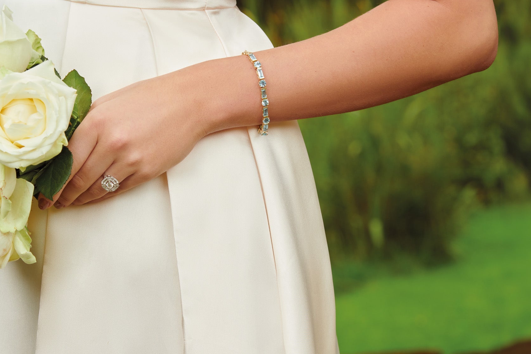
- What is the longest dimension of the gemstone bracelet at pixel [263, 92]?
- About 2.6 in, I think.
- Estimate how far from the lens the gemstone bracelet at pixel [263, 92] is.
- 26.3 in, roughly.
